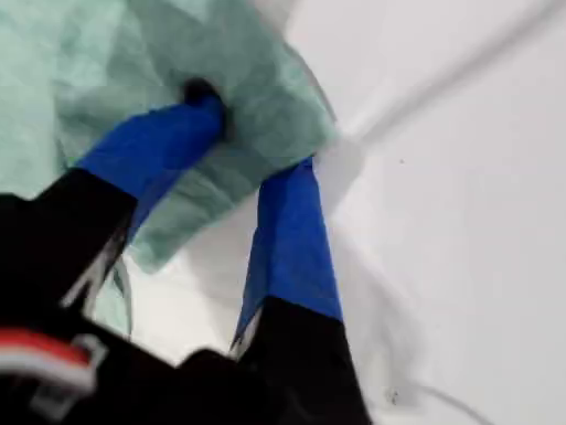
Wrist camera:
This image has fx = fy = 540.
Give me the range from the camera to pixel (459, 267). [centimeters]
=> 21.9 cm
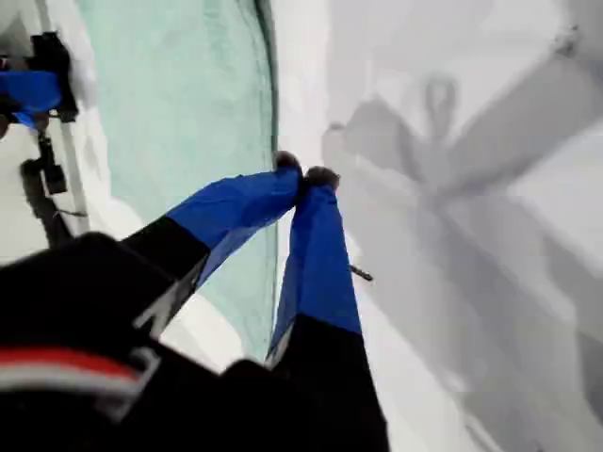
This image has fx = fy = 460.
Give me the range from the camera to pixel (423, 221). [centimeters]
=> 18.2 cm
